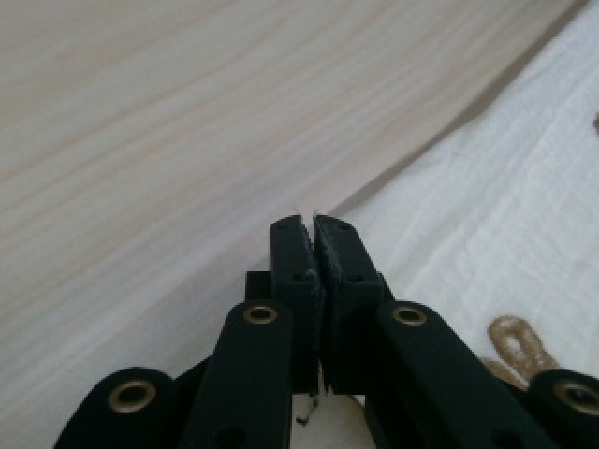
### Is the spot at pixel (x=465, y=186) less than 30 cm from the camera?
yes

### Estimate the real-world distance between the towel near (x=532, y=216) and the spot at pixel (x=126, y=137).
roughly 17.1 cm

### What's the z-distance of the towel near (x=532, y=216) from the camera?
roughly 17.0 cm

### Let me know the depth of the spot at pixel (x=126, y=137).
roughly 16.8 cm

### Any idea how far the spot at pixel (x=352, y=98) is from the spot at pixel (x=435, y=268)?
roughly 8.8 cm

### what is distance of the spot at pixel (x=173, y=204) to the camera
roughly 15.5 cm

